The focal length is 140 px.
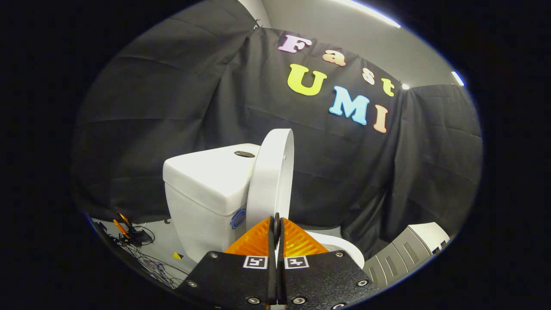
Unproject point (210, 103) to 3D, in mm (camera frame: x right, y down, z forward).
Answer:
(-290, -259, 492)

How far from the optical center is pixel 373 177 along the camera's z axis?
0.593m

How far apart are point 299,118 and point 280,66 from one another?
0.277 meters

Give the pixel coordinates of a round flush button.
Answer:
(245, 153)

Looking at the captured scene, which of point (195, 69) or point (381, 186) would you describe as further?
point (381, 186)

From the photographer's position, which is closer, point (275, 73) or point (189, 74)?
point (189, 74)

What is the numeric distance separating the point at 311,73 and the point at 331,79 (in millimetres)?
92

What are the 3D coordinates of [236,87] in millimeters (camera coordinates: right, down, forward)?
(-175, -324, 478)

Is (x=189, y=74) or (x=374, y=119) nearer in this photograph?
(x=189, y=74)

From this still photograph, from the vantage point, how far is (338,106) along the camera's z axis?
0.506 meters

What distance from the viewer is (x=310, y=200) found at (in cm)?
61.5

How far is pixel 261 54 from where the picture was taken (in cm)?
43.8

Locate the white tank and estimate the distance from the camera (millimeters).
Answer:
(206, 190), 108 millimeters

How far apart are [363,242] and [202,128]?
1.219 metres

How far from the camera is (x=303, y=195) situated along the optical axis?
1.991ft

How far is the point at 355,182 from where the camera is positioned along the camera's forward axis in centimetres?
59.7

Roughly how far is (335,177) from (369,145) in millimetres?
242

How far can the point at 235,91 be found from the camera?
1.580 ft

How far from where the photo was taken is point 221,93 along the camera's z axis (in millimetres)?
480
